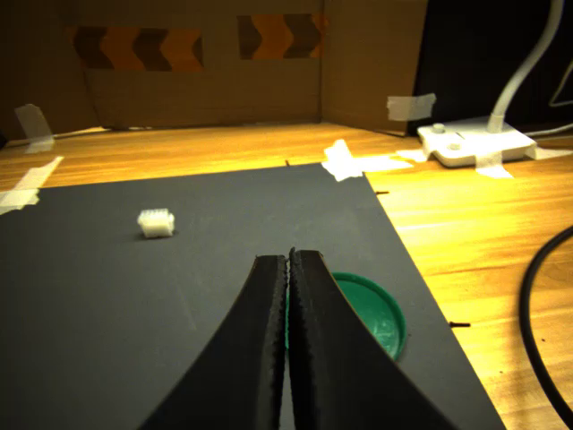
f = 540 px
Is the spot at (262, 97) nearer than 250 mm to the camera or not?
no
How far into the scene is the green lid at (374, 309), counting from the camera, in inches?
approximately 14.3 in
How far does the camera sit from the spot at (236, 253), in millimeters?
approximately 435 mm
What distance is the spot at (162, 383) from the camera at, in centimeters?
approximately 33.4 cm
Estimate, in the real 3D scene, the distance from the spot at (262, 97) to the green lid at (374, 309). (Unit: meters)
approximately 0.340 m
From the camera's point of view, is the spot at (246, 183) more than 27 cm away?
yes
